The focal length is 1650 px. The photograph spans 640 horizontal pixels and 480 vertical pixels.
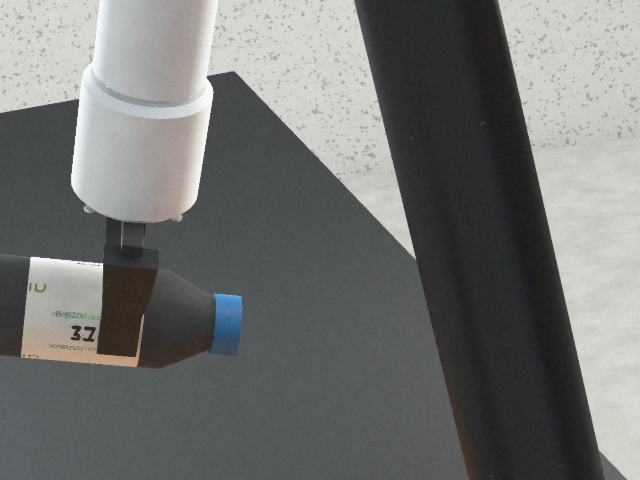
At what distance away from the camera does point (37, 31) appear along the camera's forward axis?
387.9cm

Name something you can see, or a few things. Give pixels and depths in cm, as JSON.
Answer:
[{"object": "bottle", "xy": [71, 308], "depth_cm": 78.5}]

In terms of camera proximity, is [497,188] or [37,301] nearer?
[497,188]

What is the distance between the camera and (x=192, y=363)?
4.015 feet

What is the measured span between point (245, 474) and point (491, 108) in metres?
0.524

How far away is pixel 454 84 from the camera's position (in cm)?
55.5

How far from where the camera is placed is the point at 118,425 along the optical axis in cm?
113.4

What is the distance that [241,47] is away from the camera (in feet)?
12.872

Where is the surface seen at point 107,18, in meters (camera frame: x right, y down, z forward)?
(-0.091, -0.095, 0.707)

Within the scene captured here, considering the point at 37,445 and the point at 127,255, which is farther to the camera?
the point at 37,445

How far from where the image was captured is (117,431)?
1125 mm

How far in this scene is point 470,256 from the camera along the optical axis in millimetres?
567

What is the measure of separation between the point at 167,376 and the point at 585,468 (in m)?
0.653

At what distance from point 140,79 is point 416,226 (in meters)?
0.186

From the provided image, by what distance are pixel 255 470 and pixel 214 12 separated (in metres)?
0.407

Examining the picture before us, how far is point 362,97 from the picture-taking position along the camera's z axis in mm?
3980

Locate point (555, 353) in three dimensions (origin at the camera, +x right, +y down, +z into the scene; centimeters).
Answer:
(8.3, 4.0, 57.8)

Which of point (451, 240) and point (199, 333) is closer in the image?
point (451, 240)
